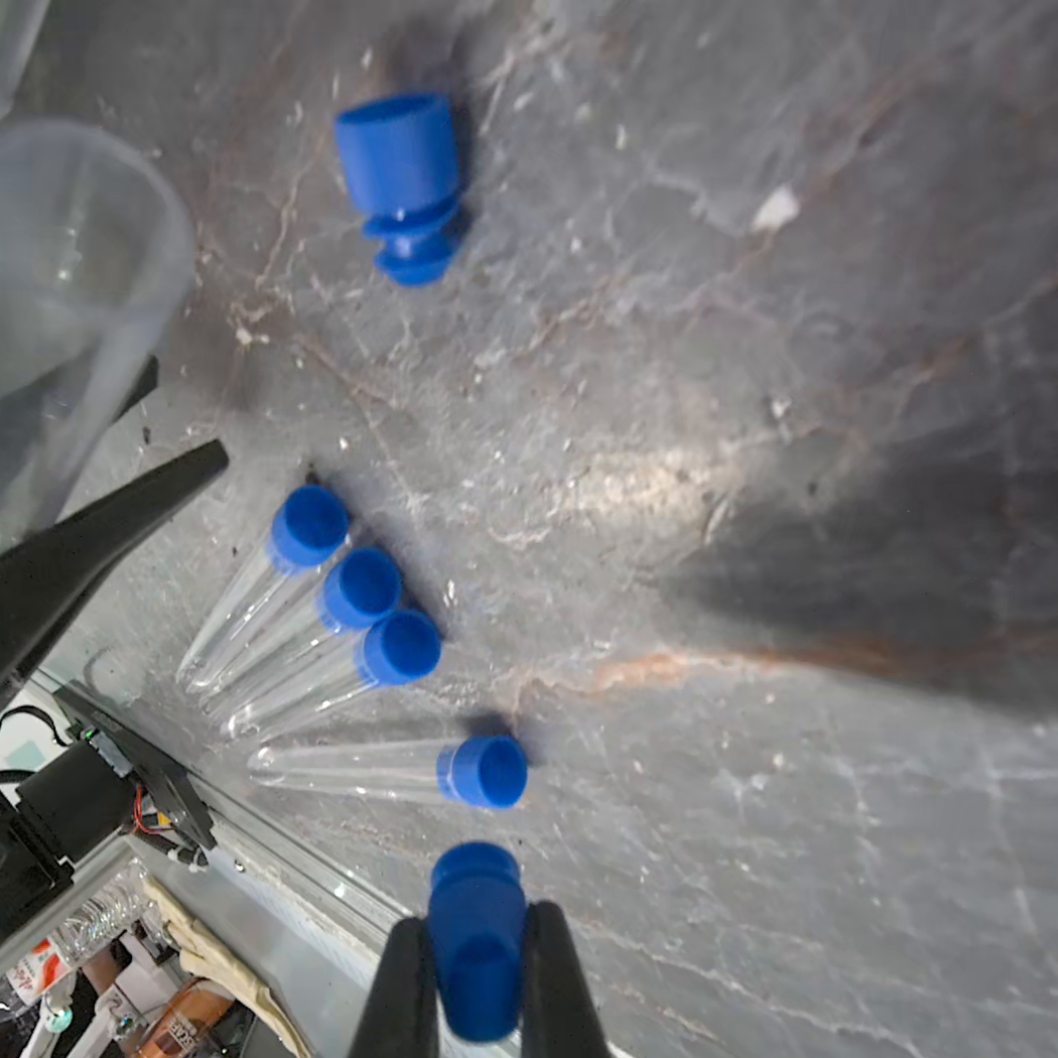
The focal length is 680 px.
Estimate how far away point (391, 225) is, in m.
0.093
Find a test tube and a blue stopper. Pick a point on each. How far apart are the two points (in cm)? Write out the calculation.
Test tube: at (400, 770), depth ~ 21.0 cm
Blue stopper: at (394, 136), depth ~ 8.4 cm
Gap in the image plane ~ 10.6 cm
Depth gap = 21.0 - 8.4 = 12.6 cm
Distance = sqrt(gap in the image plane**2 + depth gap**2) = sqrt(10.6**2 + 12.6**2) = 16.5 cm
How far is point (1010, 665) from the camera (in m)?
0.083
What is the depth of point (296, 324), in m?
0.135
